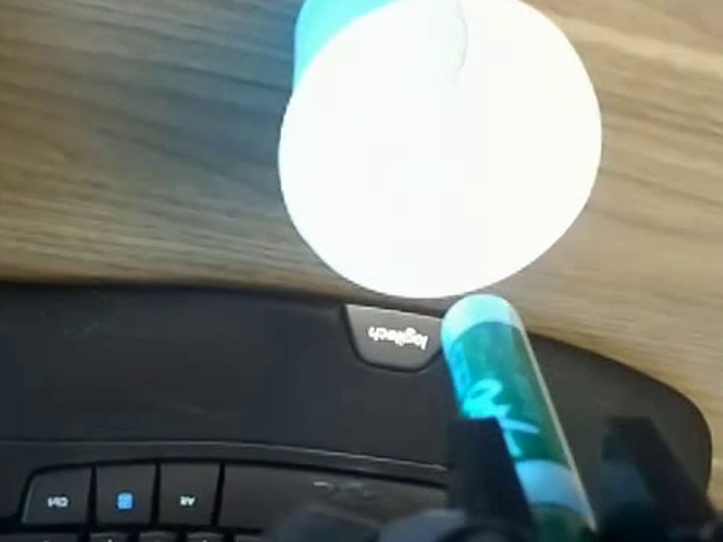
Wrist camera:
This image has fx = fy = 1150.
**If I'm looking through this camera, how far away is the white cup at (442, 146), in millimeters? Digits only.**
311

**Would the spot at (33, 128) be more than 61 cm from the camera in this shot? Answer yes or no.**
No

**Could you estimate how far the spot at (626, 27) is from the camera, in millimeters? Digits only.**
419

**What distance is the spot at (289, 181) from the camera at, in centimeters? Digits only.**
31.2

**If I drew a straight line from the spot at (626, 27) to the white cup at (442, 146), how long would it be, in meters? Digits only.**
0.140

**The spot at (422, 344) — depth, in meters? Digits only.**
0.446

